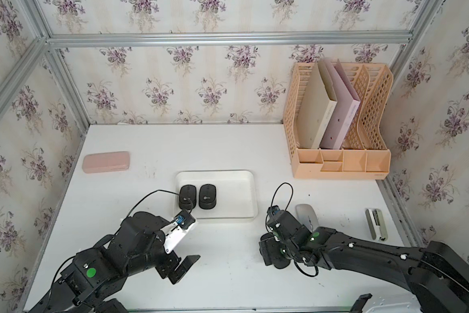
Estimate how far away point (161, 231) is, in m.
0.649
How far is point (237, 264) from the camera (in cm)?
86.4
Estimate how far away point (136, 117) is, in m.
1.243
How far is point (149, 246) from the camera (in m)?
0.549
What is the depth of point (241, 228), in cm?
93.4
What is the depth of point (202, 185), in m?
1.020
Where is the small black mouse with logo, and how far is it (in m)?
(188, 196), 0.979 m
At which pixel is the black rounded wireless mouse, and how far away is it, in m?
(207, 195), 0.970 m
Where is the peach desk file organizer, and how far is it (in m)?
(364, 153), 1.024 m
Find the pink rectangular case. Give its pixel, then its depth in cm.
(120, 161), 109.0 cm
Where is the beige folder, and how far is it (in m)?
(317, 99), 1.025 m
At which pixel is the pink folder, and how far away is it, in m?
(348, 101), 0.894 m
